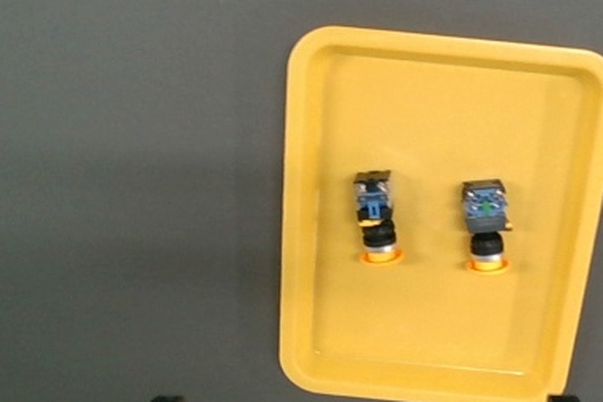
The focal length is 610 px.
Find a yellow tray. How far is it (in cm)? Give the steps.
Location: (439, 111)
Edges: (284, 205), (594, 235)
Size in the image = √((594 − 284)² + (235 − 205)²) = 311 px
True size ≈ 26.2 cm
Distance from the camera = focal length × true size ÷ size in the image = 610 × 26.2 ÷ 311 = 51.4 cm
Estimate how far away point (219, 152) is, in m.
0.538
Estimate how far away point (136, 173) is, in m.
0.547
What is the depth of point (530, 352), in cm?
58.0
